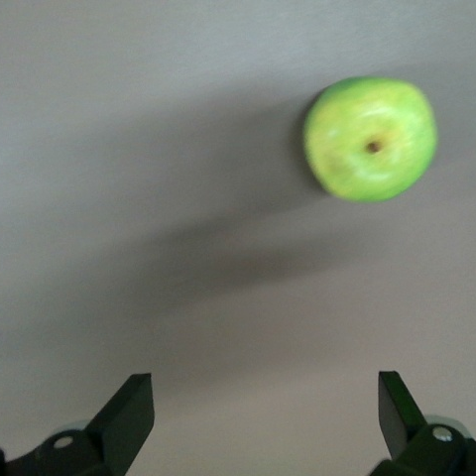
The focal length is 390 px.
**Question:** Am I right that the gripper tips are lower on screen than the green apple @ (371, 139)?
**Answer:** Yes.

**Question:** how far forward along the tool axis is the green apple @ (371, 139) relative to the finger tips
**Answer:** 7.7cm.

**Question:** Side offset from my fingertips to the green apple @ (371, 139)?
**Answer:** Right: 5.9cm.

